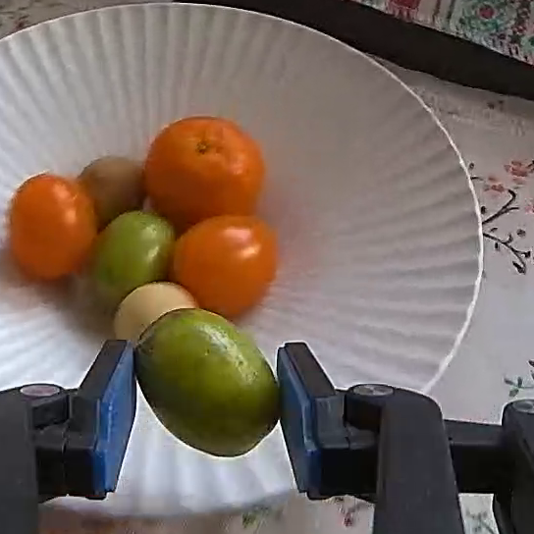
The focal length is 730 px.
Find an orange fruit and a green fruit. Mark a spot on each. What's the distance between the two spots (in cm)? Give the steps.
Orange fruit: at (224, 260), depth ≈ 23.2 cm
Green fruit: at (208, 384), depth ≈ 13.0 cm
Gap across the image ≈ 1.4 cm
Depth gap = 23.2 - 13.0 = 10.2 cm
Distance = sqrt(gap across the image^2 + depth gap^2) = sqrt(1.4^2 + 10.2^2) = 10.3 cm
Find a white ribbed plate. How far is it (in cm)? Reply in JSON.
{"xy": [371, 207], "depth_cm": 25.1}
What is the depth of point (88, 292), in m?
0.25
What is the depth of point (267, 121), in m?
0.29
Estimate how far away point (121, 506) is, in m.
0.17
